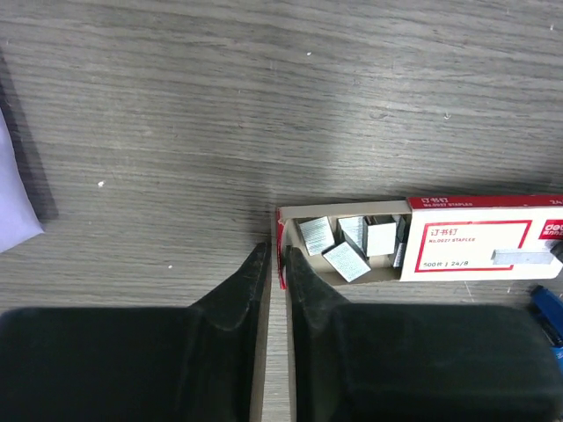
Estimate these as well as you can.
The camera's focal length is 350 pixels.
hand lateral shift for the red label seen at x=550, y=233: Right by 4 in.
the box seen at x=458, y=233 left or right of hand: Right.
left or right from the jaws to the pale lilac cloth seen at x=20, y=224: Left.
